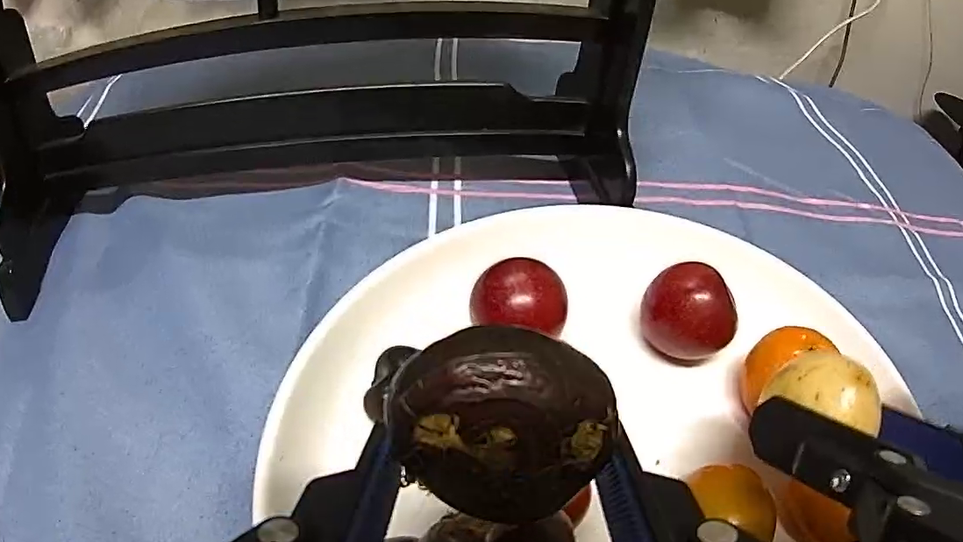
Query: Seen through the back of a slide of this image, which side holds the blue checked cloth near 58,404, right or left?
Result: right
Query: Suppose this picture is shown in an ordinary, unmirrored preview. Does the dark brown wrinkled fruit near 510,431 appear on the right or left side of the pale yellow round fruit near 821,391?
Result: left
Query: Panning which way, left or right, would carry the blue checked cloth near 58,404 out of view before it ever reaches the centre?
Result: right
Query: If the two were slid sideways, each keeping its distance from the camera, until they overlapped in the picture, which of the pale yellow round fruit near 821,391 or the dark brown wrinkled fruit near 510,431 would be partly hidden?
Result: the pale yellow round fruit
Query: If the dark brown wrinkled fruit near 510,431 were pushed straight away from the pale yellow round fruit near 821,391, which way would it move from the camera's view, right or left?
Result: left
